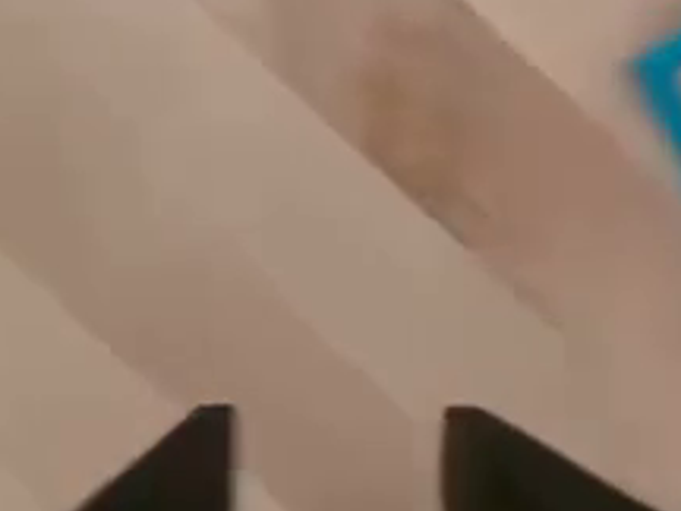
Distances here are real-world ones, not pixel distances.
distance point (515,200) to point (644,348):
53 millimetres
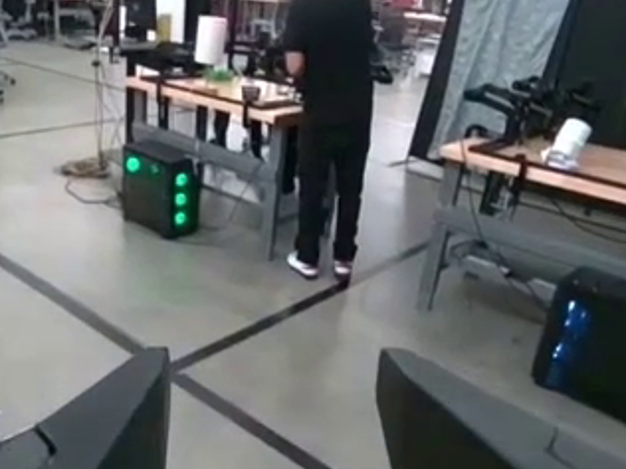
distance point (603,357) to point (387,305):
1003 millimetres
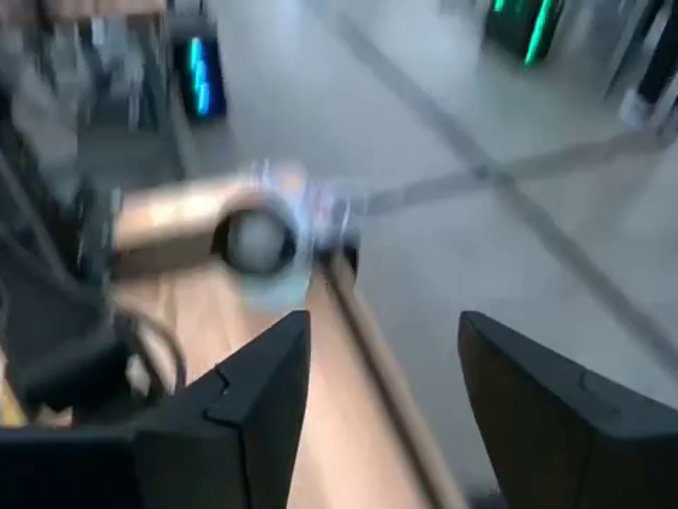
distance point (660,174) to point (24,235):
2836 millimetres
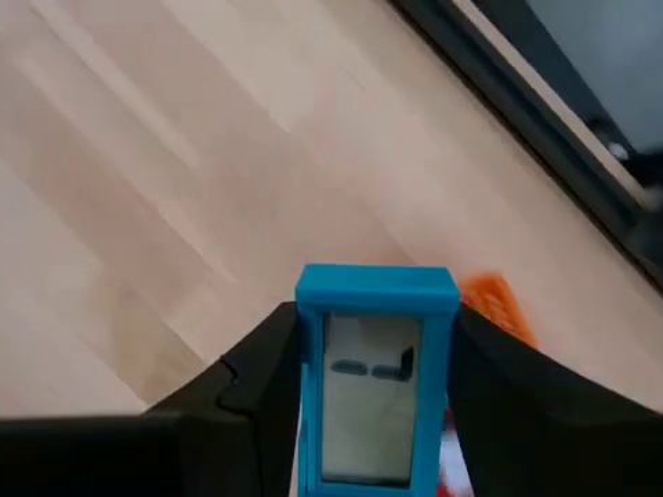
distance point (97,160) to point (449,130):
217 millimetres
